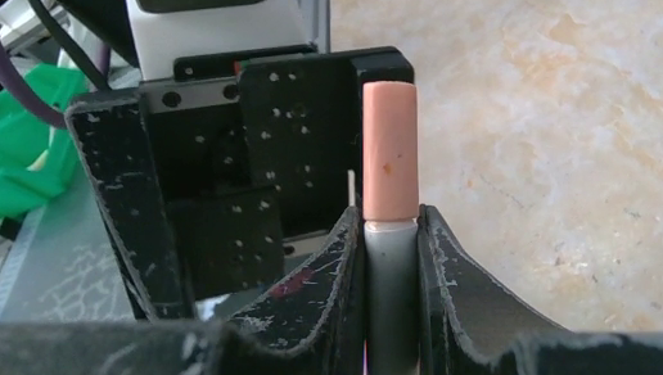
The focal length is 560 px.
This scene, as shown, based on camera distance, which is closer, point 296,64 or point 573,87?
point 296,64

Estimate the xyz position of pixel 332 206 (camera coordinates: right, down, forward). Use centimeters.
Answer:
(0.1, 0.7, 22.6)

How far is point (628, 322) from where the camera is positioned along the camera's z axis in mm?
305

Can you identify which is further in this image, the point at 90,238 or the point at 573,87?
the point at 90,238

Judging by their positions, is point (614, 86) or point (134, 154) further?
point (614, 86)

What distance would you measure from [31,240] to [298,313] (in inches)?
32.03

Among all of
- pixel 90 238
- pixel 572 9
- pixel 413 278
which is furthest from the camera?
pixel 90 238

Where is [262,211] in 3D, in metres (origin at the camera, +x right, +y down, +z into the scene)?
(-0.025, 0.009, 0.217)

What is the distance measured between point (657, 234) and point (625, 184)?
0.04 meters

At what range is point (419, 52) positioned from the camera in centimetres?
54.4

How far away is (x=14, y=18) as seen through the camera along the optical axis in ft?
4.40

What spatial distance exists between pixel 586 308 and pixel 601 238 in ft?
0.16

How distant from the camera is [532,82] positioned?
0.44 meters

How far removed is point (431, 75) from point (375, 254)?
42.3 cm

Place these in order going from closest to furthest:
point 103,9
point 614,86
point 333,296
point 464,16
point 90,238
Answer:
1. point 333,296
2. point 103,9
3. point 614,86
4. point 464,16
5. point 90,238

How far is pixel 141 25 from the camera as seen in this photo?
19.2 centimetres

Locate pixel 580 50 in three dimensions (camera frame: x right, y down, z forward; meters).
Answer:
(0.203, -0.112, 0.425)

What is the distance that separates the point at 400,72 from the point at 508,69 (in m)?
0.31

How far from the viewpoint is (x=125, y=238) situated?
0.596ft

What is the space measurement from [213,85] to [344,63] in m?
0.05

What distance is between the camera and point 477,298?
8.6cm

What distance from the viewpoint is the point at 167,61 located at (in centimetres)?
20.2

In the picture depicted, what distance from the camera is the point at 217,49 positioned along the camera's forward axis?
7.91 inches
